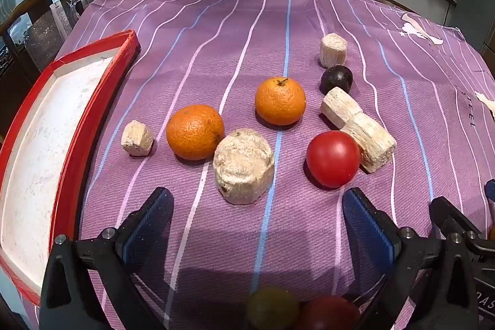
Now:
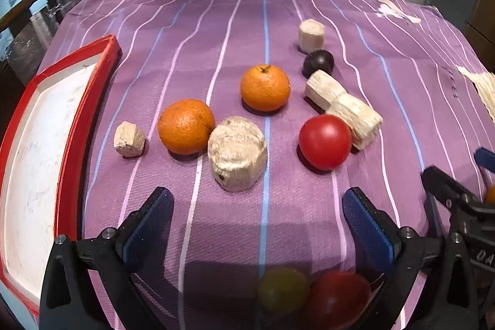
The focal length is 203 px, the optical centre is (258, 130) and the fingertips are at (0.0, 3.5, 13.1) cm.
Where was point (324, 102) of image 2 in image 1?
[339, 121]
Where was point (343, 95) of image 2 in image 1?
[359, 115]
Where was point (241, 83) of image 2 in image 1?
[256, 94]
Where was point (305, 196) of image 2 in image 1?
[308, 215]
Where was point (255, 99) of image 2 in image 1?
[269, 112]
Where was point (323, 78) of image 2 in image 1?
[339, 95]
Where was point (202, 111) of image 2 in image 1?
[211, 118]
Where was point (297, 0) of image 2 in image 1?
[321, 12]
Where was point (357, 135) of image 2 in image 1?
[369, 157]
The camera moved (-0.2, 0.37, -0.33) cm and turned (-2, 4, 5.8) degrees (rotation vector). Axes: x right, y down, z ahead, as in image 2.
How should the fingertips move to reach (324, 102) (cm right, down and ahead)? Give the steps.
Same point in image 1: (339, 121)
Lens distortion: small
Without the rotation = (339, 121) rotated by (2, -4, -5.8) degrees = (322, 107)
Parallax in y = 107 - 102 = 5 px, too small to triangulate
Estimated depth ≈ 13.5 cm
Right of the camera ≈ 4.6 cm
Down from the camera ≈ -1.9 cm
From the fingertips = (right, down, depth) - fingertips = (4.6, -1.9, 13.5) - (0.0, 3.5, 13.1) = (4.6, -5.4, 0.4) cm
If I closed now, would that point be between the fingertips? no
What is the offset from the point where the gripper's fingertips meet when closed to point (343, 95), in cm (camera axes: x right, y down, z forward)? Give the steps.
Same point in image 1: (359, 115)
Lens distortion: small
Without the rotation = (359, 115) rotated by (2, -4, -5.8) degrees = (340, 99)
Parallax in y = 99 - 95 = 4 px, too small to triangulate
Estimated depth ≈ 12.5 cm
Right of the camera ≈ 5.7 cm
Down from the camera ≈ -2.3 cm
From the fingertips = (right, down, depth) - fingertips = (5.7, -2.3, 12.5) - (0.0, 3.5, 13.1) = (5.7, -5.8, -0.6) cm
If I closed now, would that point be between the fingertips? no
